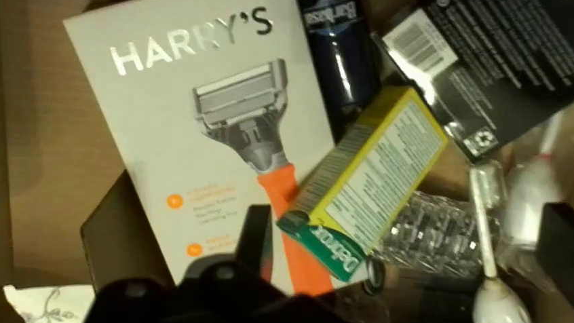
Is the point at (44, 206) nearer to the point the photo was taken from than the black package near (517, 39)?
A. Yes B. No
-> B
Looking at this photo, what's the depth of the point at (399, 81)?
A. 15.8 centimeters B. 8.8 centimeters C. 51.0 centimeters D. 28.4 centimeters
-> D
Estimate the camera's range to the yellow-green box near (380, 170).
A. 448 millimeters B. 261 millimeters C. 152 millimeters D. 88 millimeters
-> B
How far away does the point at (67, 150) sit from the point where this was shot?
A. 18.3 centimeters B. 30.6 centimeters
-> B
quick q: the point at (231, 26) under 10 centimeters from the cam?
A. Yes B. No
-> B
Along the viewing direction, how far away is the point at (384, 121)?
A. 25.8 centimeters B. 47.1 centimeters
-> A
